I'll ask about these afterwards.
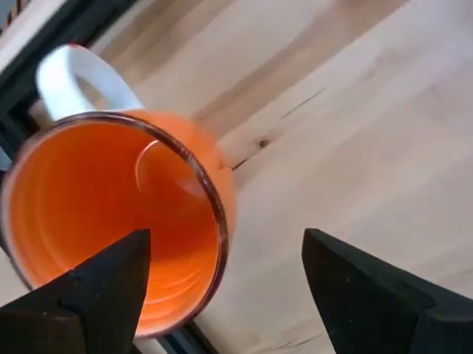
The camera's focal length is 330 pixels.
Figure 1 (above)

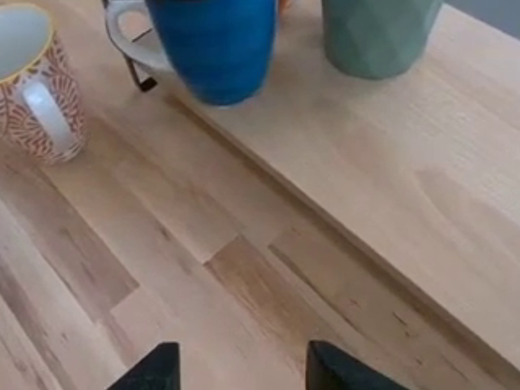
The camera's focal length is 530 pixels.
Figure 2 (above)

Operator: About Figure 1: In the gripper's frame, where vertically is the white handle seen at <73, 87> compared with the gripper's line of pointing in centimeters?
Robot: Up 4.8 cm
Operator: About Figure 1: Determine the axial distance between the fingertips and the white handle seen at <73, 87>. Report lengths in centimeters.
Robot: Approximately 3.3 cm
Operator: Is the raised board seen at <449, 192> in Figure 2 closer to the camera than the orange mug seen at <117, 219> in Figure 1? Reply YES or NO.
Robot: NO
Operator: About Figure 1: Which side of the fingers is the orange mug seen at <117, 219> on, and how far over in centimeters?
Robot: Left 6.0 cm
